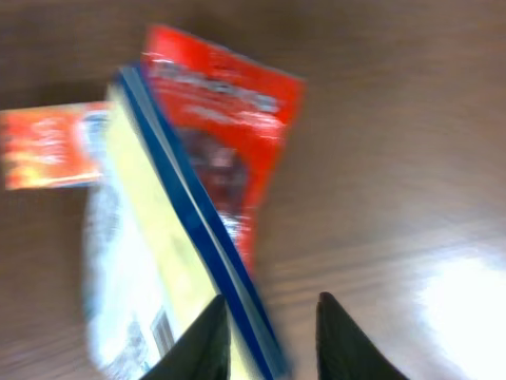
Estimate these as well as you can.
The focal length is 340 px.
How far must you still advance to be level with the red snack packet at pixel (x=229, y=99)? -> That'd be 184 mm.
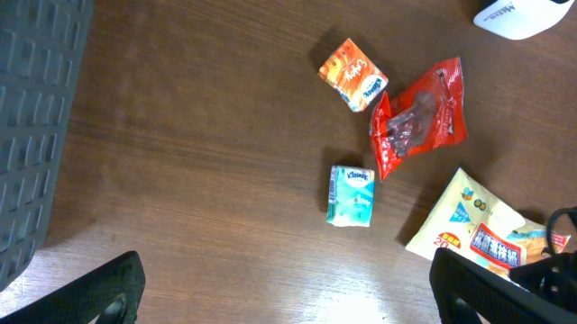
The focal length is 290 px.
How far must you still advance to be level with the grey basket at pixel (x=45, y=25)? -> That'd be 190 mm.
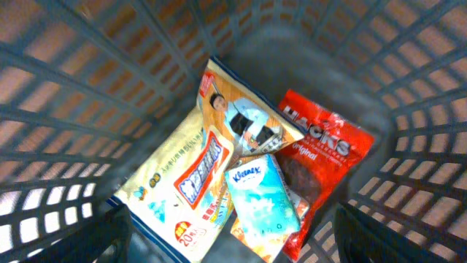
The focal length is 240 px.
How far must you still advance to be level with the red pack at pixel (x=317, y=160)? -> That'd be 151 mm.
